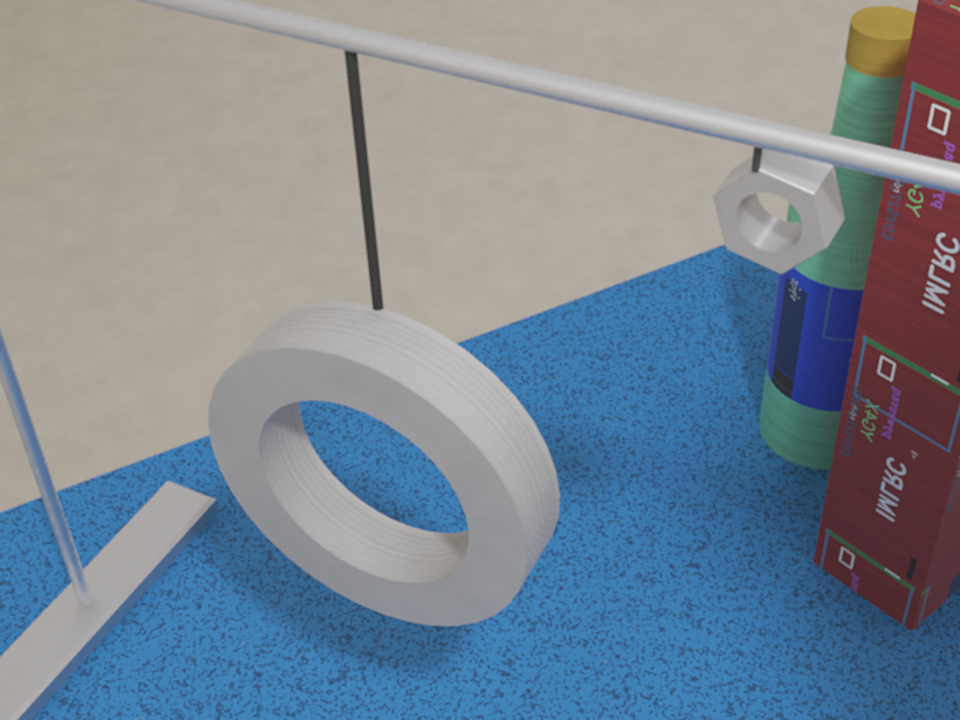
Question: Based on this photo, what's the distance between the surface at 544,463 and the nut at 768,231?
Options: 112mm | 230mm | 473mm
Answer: 112mm

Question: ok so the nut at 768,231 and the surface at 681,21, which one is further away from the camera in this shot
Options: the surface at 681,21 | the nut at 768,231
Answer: the surface at 681,21

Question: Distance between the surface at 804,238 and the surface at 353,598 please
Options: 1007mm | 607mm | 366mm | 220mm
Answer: 220mm

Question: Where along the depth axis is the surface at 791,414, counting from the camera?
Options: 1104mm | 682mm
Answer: 682mm

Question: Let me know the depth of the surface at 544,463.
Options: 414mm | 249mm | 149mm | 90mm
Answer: 414mm

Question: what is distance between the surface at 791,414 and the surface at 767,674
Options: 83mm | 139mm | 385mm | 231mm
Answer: 139mm

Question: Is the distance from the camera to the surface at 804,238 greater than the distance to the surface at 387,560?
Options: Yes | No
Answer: No

